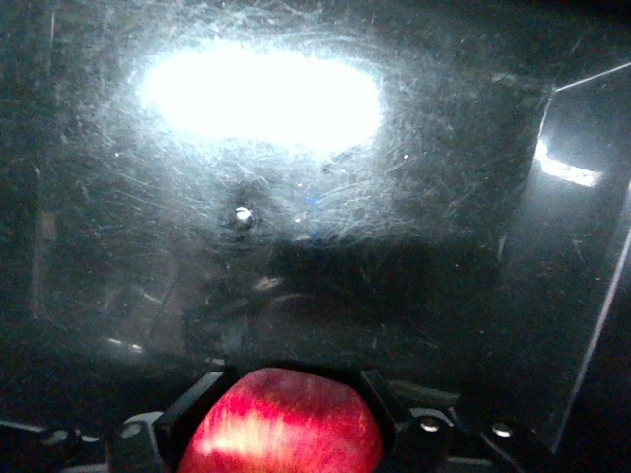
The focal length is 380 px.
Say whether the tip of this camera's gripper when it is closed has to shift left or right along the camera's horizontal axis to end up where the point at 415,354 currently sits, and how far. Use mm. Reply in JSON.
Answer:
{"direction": "right", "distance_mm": 49}

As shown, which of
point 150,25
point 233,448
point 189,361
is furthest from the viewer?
point 189,361

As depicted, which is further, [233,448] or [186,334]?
[186,334]

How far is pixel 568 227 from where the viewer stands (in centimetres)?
14.3

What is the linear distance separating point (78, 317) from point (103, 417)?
0.146 feet

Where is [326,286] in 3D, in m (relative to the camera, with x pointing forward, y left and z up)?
(0.149, -0.003, -0.018)

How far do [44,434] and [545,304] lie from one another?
6.91 inches

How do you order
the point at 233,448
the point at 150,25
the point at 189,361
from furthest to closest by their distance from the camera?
the point at 189,361, the point at 150,25, the point at 233,448

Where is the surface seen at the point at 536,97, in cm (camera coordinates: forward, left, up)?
(13.5, -7.8, 5.1)

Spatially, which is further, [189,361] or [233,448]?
[189,361]

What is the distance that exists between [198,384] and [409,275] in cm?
8.8

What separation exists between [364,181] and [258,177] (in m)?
0.04

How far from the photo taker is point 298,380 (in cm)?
12.7

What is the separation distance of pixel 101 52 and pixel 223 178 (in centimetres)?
6.2

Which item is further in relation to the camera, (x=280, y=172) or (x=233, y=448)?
(x=280, y=172)

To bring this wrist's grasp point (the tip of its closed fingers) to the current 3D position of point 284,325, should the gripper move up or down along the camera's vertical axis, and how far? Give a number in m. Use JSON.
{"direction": "up", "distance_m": 0.028}

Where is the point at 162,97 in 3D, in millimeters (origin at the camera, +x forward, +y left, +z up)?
(137, 57, 52)

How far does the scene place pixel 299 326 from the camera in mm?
152

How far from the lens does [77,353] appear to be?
15.5 centimetres

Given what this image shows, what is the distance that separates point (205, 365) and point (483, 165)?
0.437 ft

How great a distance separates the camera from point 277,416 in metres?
0.11

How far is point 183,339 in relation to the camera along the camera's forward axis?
0.501ft

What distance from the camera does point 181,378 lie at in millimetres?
155

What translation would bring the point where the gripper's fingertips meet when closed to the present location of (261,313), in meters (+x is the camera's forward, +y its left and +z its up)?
(-0.013, 0.012, 0.033)

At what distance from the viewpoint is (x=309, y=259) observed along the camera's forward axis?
14.8cm

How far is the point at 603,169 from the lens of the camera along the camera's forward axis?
139 millimetres

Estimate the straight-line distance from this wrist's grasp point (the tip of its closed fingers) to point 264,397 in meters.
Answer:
0.05
